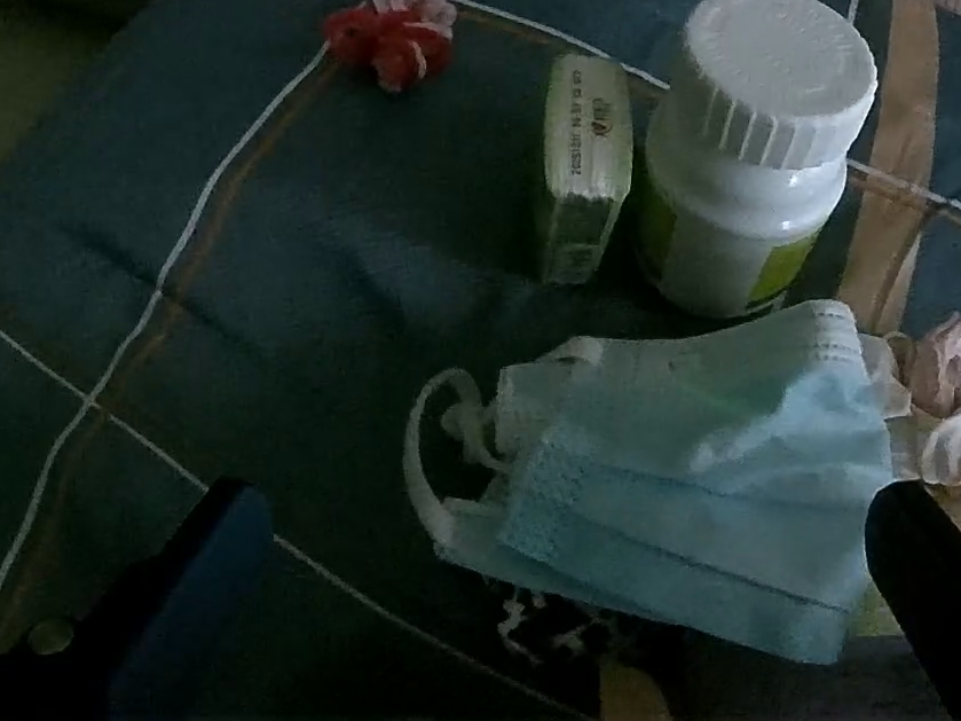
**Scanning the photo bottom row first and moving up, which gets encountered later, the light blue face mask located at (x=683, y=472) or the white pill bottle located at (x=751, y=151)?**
the white pill bottle

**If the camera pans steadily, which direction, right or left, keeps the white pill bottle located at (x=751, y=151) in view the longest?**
right

